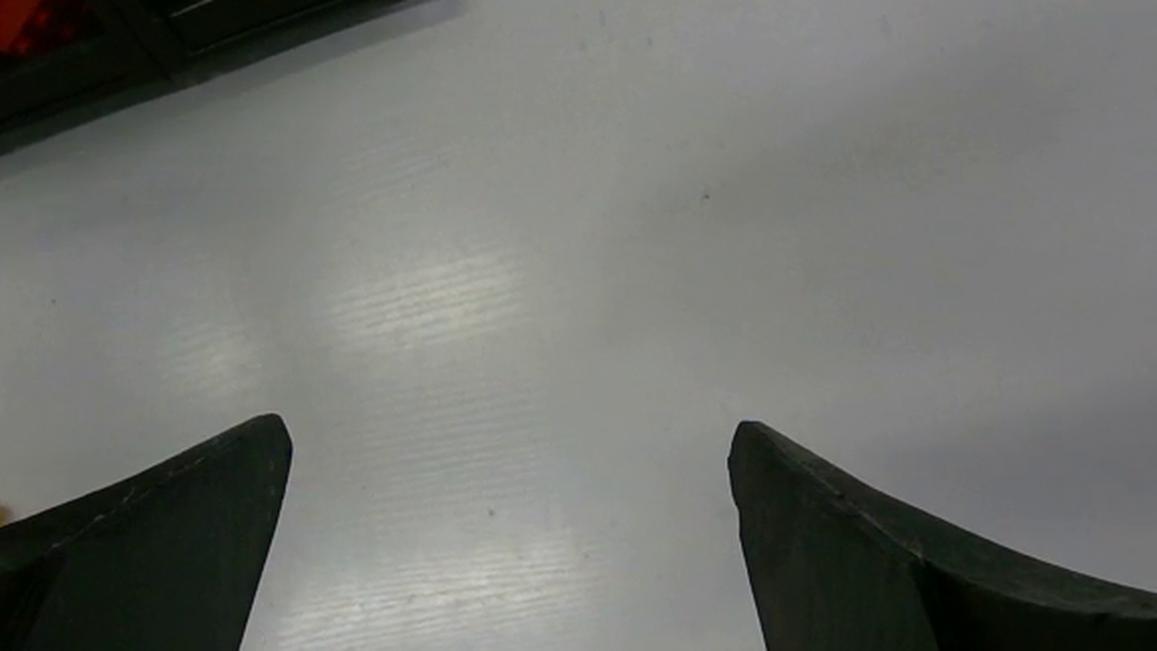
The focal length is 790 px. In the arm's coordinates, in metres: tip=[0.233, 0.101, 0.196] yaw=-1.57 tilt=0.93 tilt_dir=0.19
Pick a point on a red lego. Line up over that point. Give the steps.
Red lego: pixel (40, 12)
Going straight down, the gripper lands at: (633, 402)
Error right in the image: about -0.265 m
Error up in the image: about 0.176 m
Image right, in the arm's axes = (cos(yaw), sin(yaw)) = (cos(-1.57), sin(-1.57)) = (0.001, -1.000)
Image up, in the arm's axes = (-sin(yaw), cos(yaw)) = (1.000, 0.001)
Move = error right * image right + error up * image up = -0.265 * (0.001, -1.000) + 0.176 * (1.000, 0.001) = (0.176, 0.265) m
Target = tip + move = (0.233, 0.101) + (0.176, 0.265) = (0.409, 0.366) m
Length of the move = sqrt(0.176^2 + 0.265^2) = 0.318 m
Lined up before the move (within 0.02 m)? 0.318 >= 0.02, so no
